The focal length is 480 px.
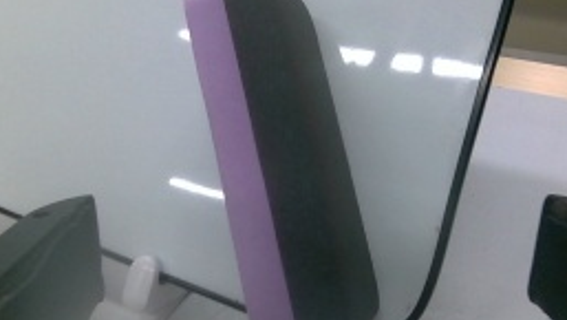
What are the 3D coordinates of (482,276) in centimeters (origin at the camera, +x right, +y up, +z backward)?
(9.2, -5.5, -22.2)

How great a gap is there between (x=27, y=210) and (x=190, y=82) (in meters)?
0.10

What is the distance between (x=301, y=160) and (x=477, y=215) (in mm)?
166

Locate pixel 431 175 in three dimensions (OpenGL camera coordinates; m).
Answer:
(0.049, -0.005, -0.161)

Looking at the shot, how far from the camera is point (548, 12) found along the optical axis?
1358 millimetres

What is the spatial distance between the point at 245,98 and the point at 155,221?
0.09 meters

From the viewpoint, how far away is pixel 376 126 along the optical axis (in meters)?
0.17

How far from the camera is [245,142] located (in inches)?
5.06

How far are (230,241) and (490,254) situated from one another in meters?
0.13

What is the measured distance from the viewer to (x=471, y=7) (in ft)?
0.53

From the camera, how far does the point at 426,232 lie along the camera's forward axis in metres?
0.16

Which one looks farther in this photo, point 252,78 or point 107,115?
point 107,115

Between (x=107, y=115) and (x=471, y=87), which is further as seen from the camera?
(x=107, y=115)

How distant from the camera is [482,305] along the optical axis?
21.0 centimetres

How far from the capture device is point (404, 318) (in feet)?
0.53

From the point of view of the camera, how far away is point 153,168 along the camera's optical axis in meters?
0.20

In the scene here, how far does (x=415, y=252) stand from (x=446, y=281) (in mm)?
72

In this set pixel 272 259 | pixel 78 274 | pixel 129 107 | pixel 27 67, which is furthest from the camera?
pixel 27 67

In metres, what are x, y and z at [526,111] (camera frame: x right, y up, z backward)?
(0.166, 0.033, -0.333)

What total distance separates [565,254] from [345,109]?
98mm

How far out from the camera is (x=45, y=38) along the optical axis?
22.5 cm

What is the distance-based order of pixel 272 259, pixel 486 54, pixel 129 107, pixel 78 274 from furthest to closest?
pixel 129 107 → pixel 486 54 → pixel 272 259 → pixel 78 274

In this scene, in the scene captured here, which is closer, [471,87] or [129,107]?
[471,87]
